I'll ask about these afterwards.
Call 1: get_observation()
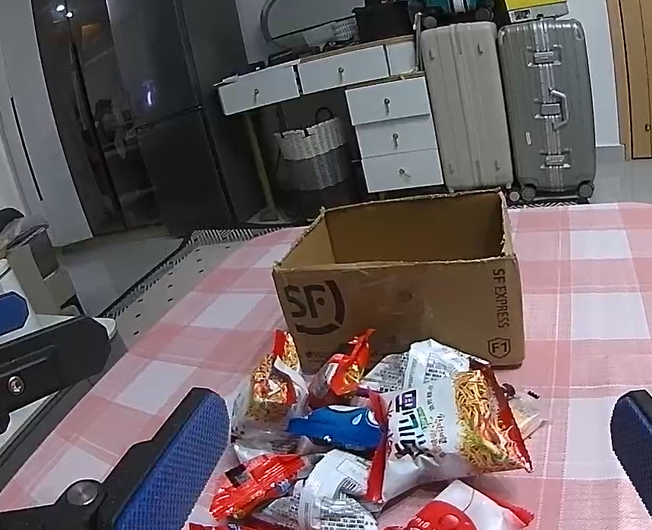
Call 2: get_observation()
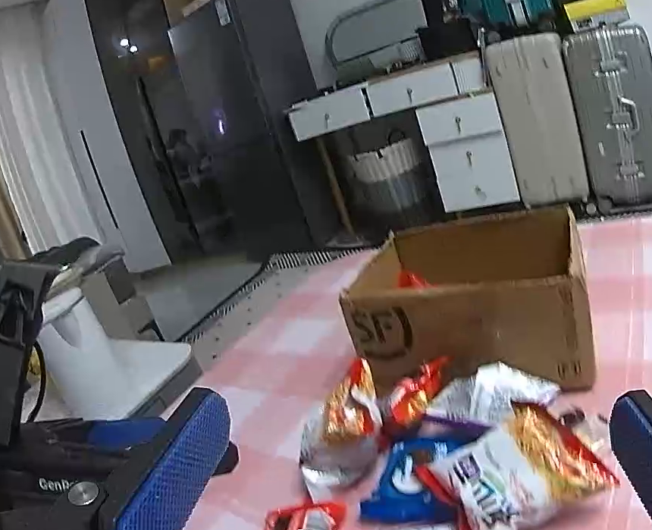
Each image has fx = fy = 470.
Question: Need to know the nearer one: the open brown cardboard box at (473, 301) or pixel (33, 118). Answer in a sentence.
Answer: Measured from the camera, the closer of the open brown cardboard box at (473, 301) and pixel (33, 118) is the open brown cardboard box at (473, 301).

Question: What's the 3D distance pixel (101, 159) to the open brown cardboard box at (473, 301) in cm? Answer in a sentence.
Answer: A string stretched from pixel (101, 159) to the open brown cardboard box at (473, 301) would measure 380.3 centimeters.

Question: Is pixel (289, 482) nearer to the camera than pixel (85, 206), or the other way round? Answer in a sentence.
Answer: In this photo, of pixel (85, 206) and pixel (289, 482), the one closer to the camera is pixel (289, 482).

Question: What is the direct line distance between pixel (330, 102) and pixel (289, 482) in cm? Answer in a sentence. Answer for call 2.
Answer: Pixel (330, 102) and pixel (289, 482) sit about 212.7 centimeters from each other.

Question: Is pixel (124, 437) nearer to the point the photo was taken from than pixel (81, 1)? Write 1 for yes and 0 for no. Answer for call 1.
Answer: 1

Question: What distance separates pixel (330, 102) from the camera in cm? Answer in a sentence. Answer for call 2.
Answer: The range from the camera to pixel (330, 102) is 226.3 centimeters.

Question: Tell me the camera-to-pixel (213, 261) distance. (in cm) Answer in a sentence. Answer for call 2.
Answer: From the lens, pixel (213, 261) is about 332.5 centimeters away.

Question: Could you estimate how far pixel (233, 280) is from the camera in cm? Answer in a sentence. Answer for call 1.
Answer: Looking through the camera, pixel (233, 280) is about 74.4 centimeters away.

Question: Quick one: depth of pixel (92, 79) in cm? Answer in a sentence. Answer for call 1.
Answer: Pixel (92, 79) sits 269.4 centimeters from the camera.

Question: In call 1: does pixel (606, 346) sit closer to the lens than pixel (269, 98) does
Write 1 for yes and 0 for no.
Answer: 1

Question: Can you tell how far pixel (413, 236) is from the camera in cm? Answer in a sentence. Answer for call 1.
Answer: The estimated depth of pixel (413, 236) from the camera is 53.6 centimeters.

